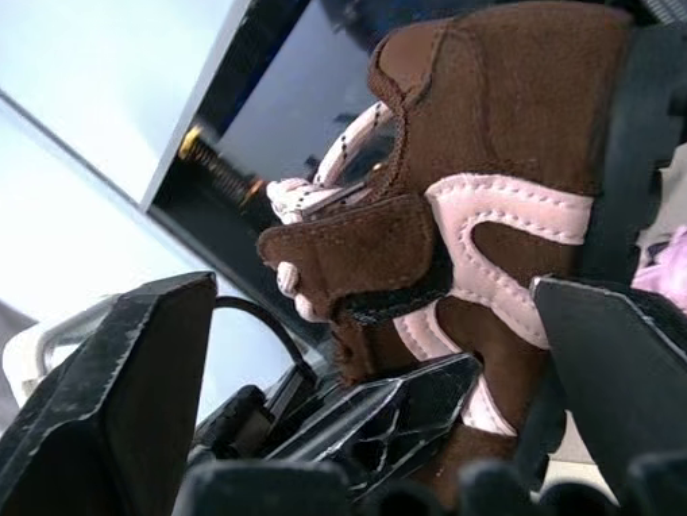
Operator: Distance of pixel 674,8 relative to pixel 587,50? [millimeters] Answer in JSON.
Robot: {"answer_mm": 698}
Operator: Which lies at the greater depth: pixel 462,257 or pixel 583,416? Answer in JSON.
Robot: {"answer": "pixel 462,257"}
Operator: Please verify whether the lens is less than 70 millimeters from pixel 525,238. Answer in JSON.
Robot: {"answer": false}
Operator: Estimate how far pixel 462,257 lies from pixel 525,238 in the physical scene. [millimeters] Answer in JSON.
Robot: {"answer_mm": 13}
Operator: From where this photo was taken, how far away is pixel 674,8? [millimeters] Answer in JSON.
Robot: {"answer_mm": 646}
